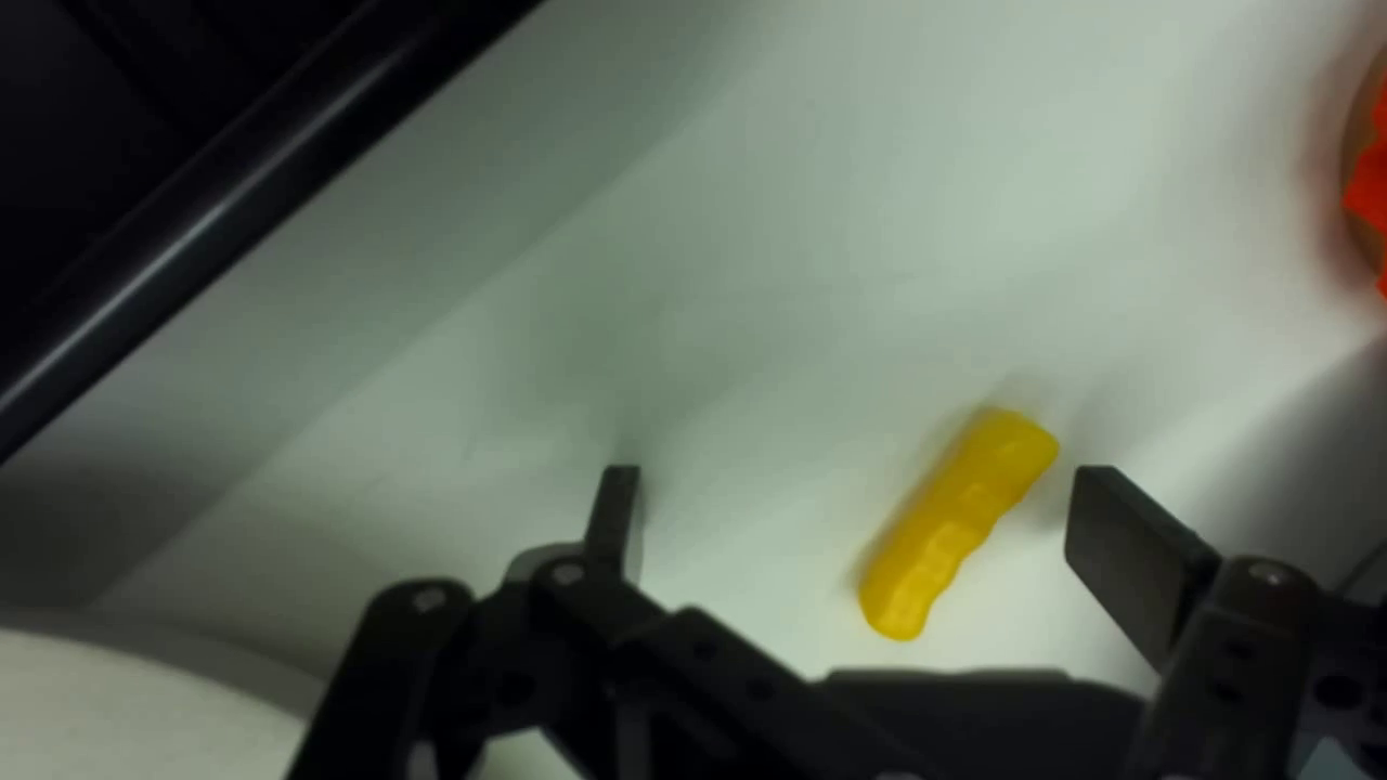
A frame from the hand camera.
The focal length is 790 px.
The span of the yellow toy fry along its longest direction is 5.4 centimetres.
Width-wise, the yellow toy fry comes in at 1.7 centimetres.
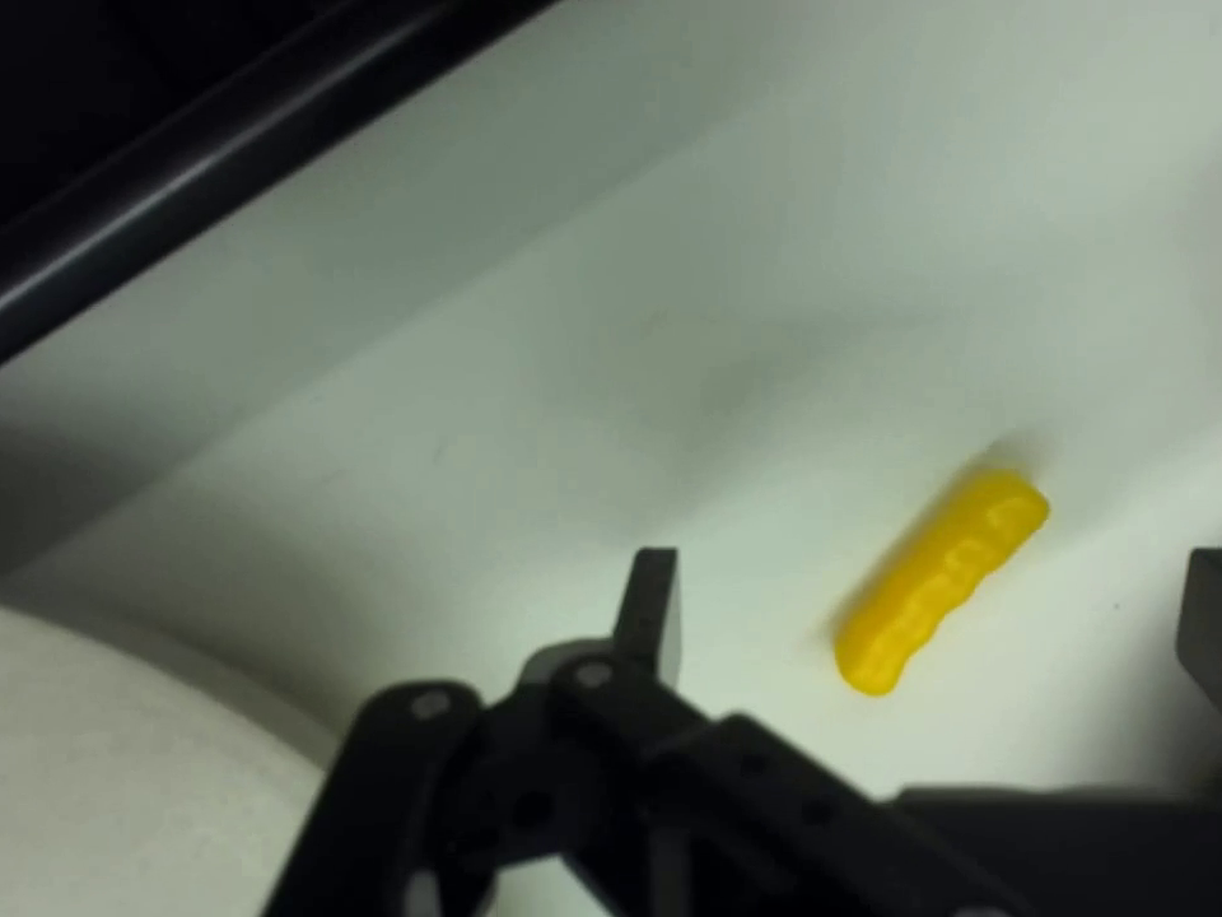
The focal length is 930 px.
The span of the toy fry along its longest direction is 5.3 centimetres.
Width-wise, the toy fry comes in at 1.6 centimetres.
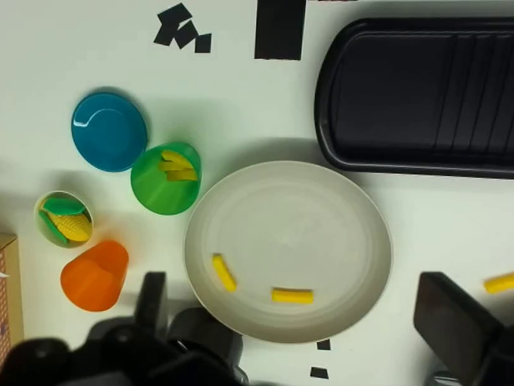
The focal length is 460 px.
Width-wise, the beige plate comes in at 25.2 centimetres.
